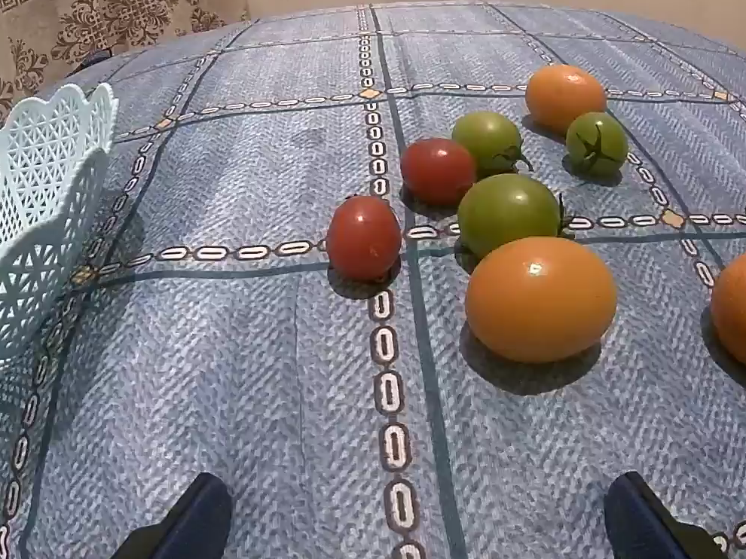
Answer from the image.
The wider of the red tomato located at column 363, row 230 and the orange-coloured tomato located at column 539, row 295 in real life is the orange-coloured tomato.
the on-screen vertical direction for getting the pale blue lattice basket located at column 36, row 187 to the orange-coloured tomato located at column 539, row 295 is down
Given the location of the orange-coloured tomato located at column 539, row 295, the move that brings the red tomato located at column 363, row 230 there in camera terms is 47 mm to the right, 23 mm down and 27 mm back.
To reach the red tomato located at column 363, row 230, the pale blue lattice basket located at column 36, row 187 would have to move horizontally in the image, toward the right.
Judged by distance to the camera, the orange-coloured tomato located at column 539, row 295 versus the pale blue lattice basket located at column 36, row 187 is closer.
